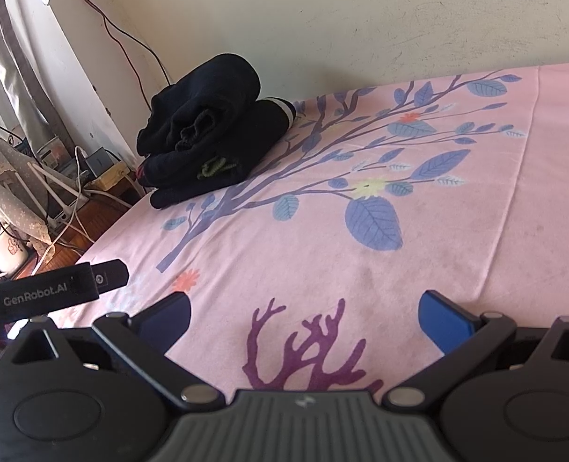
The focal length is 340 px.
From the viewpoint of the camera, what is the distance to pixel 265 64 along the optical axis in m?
0.454

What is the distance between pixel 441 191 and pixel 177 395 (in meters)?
0.202

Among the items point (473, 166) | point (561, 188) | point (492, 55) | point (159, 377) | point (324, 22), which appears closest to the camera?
point (159, 377)

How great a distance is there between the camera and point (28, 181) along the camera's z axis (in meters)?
0.555

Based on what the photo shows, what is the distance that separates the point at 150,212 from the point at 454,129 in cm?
35.3

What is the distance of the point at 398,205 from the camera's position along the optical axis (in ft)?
0.720

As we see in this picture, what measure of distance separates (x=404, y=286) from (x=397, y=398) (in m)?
0.115

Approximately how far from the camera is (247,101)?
399 millimetres

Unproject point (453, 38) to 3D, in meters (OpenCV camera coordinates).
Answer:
(0.170, -0.196, 0.286)

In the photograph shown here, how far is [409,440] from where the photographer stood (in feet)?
0.159

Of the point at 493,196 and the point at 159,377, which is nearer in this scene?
the point at 159,377

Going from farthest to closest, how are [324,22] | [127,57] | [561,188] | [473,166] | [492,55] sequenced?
1. [127,57]
2. [324,22]
3. [492,55]
4. [473,166]
5. [561,188]

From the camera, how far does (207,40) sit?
47.6 cm

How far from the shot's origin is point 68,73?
1.951ft

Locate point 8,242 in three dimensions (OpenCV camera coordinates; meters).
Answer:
(-0.555, 0.023, 0.542)

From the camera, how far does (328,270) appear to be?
7.91 inches

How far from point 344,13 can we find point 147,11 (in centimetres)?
37.6

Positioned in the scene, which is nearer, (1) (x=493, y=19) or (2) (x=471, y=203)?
(2) (x=471, y=203)

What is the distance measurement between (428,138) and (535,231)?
0.150m

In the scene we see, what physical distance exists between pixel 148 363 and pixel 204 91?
0.355 metres

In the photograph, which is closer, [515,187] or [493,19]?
[515,187]

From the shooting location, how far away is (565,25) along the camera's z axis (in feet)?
0.656

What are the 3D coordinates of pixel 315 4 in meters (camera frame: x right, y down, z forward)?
(0.033, -0.263, 0.344)
